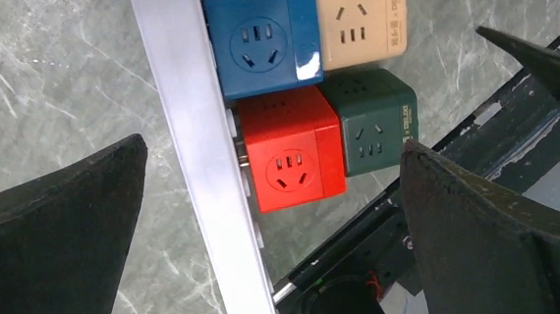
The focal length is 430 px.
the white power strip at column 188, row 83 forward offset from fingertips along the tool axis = 56 millimeters
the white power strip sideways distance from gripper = 45 millimeters left
